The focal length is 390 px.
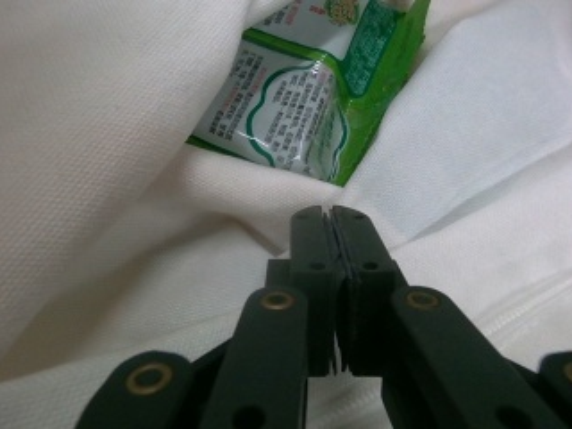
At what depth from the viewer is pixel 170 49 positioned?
0.361 feet

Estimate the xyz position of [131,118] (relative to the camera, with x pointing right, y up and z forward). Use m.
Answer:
(-0.040, 0.025, 0.102)

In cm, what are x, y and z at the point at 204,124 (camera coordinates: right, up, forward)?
(-2.6, 2.9, 12.3)

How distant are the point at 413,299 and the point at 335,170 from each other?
0.076 meters

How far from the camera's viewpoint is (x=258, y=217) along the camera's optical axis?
102 mm

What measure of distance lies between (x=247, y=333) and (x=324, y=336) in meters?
0.021

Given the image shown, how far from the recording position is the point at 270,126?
5.06 inches

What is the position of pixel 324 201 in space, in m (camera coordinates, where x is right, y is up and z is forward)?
(0.010, 0.004, 0.105)

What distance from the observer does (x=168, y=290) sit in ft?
0.326

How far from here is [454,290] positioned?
0.116 meters

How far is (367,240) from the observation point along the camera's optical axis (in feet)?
0.280

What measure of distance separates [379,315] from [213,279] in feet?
0.151

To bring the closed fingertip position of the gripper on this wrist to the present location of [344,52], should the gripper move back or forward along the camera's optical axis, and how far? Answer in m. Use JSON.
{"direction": "forward", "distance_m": 0.032}

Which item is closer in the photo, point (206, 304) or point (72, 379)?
point (72, 379)

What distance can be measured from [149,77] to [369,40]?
0.324 feet

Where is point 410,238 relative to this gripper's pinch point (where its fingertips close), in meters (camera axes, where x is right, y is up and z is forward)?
(0.027, 0.000, 0.004)

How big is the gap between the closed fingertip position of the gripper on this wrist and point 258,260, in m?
0.020

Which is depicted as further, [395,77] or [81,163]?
[395,77]

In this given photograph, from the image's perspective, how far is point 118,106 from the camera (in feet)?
0.334

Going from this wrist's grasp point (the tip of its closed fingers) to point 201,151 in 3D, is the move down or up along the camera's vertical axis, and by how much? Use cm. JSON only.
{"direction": "up", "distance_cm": 2.4}

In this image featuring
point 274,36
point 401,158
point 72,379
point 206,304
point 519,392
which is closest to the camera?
point 519,392

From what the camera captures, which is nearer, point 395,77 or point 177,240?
point 177,240

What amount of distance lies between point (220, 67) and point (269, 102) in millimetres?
24

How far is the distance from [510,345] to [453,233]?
0.037 meters

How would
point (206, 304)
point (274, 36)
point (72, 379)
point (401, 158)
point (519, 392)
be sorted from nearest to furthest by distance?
point (519, 392), point (72, 379), point (206, 304), point (401, 158), point (274, 36)

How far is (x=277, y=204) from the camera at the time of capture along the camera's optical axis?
100mm

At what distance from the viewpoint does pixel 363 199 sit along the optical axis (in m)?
0.113
